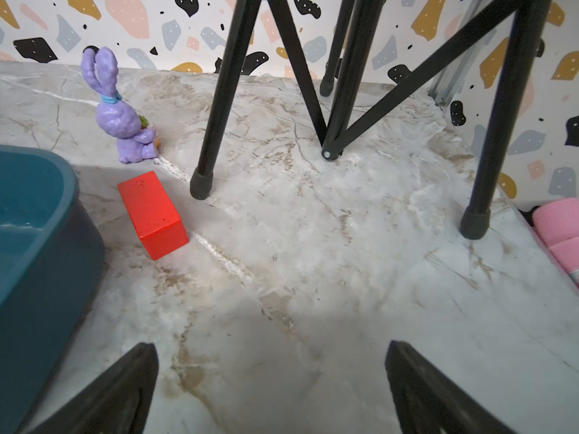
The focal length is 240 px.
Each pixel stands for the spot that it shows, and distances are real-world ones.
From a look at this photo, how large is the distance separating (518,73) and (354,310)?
0.523 feet

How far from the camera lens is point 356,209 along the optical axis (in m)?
0.222

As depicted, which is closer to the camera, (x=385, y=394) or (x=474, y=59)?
(x=385, y=394)

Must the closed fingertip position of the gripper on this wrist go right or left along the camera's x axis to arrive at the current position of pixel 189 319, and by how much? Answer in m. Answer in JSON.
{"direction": "left", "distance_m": 0.058}

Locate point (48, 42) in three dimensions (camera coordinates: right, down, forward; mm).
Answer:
(-380, -256, 354)

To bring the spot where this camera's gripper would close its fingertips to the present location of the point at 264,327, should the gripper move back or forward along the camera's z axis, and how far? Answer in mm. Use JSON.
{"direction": "forward", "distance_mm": 59}

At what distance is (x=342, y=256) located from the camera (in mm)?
192

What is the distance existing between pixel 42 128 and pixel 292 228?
30.0 centimetres

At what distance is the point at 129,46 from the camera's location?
365 mm

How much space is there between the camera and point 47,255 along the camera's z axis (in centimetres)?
10.8

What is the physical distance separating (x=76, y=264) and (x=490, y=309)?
0.266 meters

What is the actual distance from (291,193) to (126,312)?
152mm

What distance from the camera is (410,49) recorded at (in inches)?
14.90

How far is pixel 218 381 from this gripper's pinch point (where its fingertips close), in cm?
6.4

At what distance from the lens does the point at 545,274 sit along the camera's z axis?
0.203 m

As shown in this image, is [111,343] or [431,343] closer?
[111,343]

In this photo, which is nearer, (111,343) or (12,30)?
(111,343)

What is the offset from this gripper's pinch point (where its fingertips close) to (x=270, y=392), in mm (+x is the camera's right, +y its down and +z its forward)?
(-5, 41, 40)

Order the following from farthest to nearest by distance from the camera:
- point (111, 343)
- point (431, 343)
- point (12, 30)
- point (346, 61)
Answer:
1. point (12, 30)
2. point (346, 61)
3. point (431, 343)
4. point (111, 343)

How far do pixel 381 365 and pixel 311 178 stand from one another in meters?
0.153

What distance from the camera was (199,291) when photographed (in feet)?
0.536

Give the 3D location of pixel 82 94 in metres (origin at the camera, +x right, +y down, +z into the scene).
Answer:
(-0.272, -0.150, 0.299)

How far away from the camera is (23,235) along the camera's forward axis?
0.168 meters

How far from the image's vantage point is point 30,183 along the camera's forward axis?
0.152 metres

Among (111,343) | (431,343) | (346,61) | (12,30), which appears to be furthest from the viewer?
(12,30)

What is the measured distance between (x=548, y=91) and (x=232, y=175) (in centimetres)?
33.8

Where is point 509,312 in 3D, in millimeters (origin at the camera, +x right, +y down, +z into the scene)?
(152, 62, 180)
